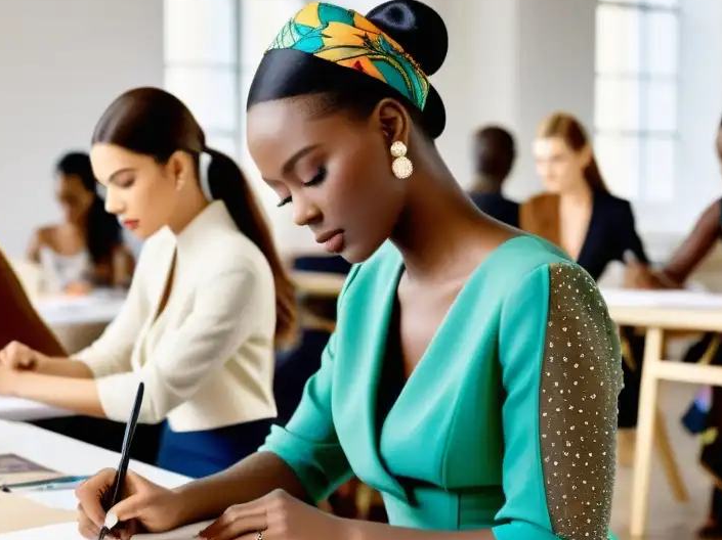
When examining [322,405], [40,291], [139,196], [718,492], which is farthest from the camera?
[40,291]

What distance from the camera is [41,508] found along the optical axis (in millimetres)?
1376

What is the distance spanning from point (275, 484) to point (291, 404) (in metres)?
1.53

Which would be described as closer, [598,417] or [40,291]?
[598,417]

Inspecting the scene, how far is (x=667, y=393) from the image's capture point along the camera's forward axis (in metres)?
7.47

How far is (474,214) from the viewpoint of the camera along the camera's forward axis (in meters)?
1.34

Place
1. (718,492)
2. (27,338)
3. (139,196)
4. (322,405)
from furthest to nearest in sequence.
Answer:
(718,492) > (27,338) > (139,196) > (322,405)

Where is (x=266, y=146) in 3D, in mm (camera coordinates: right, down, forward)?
(-93, -122, 1233)

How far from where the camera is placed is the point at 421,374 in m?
1.28

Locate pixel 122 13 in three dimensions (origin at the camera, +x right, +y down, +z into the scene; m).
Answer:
(-1.33, -1.43, 6.93)

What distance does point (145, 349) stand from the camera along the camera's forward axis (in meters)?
2.42

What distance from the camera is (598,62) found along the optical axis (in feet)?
29.1

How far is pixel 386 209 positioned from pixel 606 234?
381 centimetres

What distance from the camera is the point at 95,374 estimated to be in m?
2.56

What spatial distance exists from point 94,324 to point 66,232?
2.30m

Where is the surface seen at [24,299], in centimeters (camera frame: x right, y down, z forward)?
(-82, 7, 300)

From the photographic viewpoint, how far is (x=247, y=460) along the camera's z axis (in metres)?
1.44

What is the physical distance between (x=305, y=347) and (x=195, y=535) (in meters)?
1.94

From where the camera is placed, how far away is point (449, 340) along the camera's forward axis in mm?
1274

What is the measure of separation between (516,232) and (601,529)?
325 millimetres

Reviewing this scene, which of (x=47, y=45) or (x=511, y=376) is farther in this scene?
(x=47, y=45)

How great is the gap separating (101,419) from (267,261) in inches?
19.0

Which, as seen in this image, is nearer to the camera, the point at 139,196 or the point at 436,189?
the point at 436,189
